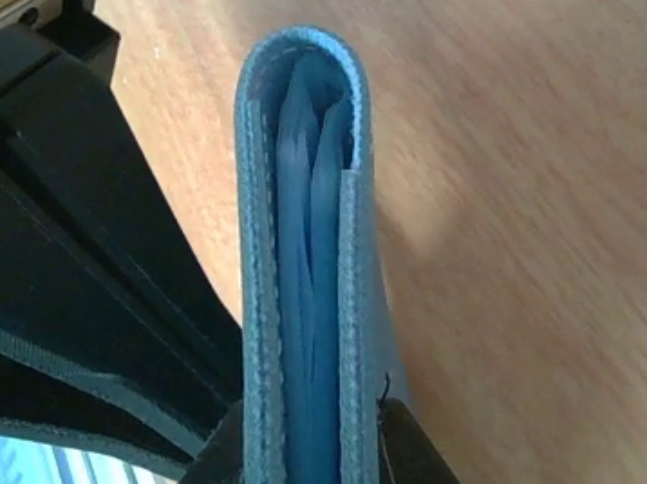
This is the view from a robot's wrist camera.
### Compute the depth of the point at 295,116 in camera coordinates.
0.087 meters

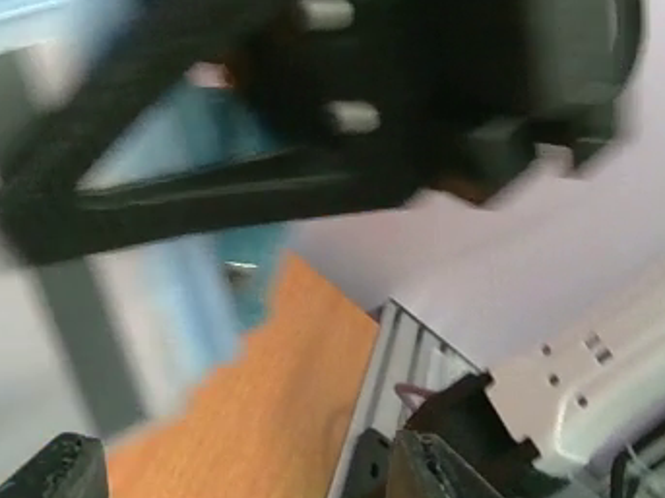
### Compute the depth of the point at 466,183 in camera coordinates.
0.144 meters

